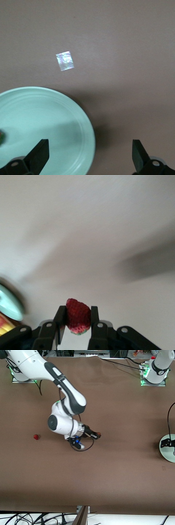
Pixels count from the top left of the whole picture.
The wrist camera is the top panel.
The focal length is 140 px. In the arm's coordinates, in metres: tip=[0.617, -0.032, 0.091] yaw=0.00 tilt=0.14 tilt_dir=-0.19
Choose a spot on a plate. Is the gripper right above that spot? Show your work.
Plate: pixel (37, 116)
Going straight down, the gripper lands at: (87, 121)
Gap right in the image: about -0.086 m
Gap up in the image: about 0.006 m
Image right, in the arm's axes = (cos(yaw), sin(yaw)) = (cos(0.00), sin(0.00)) = (1.000, 0.000)
Image up, in the arm's axes = (-sin(yaw), cos(yaw)) = (0.000, 1.000)
Move = gap right * image right + gap up * image up = -0.086 * (1.000, 0.000) + 0.006 * (0.000, 1.000) = (-0.086, 0.006) m
Goal = tip + move = (0.617, -0.032) + (-0.086, 0.006) = (0.531, -0.026) m
Distance to move = sqrt((-0.086)^2 + 0.006^2) = 0.086 m
Lined up (within 0.02 m)? 0.086 >= 0.02, so no
